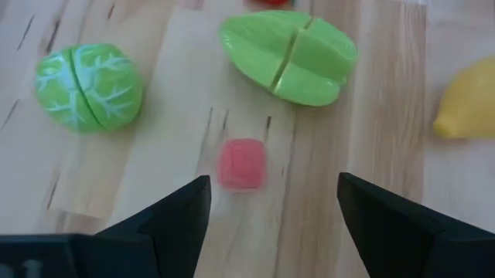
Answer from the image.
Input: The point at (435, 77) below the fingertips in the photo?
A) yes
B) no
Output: B
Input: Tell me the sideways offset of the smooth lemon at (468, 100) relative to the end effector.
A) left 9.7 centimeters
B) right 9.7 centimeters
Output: B
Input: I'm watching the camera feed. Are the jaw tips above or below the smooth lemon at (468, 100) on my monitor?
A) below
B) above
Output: A
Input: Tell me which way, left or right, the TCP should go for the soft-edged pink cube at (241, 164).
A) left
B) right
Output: A
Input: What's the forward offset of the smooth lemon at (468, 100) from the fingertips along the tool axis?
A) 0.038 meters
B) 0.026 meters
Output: B
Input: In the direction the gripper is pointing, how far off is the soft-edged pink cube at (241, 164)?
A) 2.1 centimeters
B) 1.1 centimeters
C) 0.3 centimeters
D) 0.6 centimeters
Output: A
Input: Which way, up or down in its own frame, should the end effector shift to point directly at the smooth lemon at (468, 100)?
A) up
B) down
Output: A
